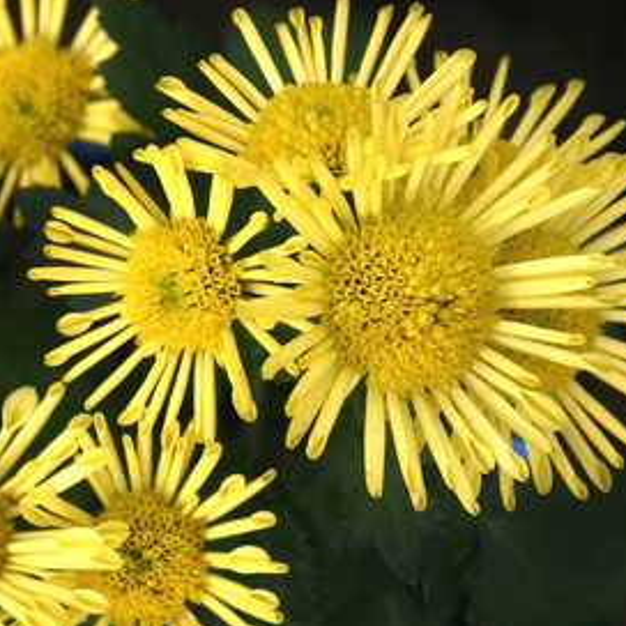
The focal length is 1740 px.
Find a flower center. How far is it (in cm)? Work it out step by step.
Position in the image: (410, 300)
Edges: (394, 392), (426, 212)
Size in pixels = √((426 − 394)² + (392 − 212)²) = 183 px
True size ≈ 2.8 cm
Distance = focal length × true size ÷ size in pixels = 1740 × 2.8 ÷ 183 = 26.6 cm
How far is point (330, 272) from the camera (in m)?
0.264
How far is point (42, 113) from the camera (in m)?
0.331
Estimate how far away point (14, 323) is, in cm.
32.3
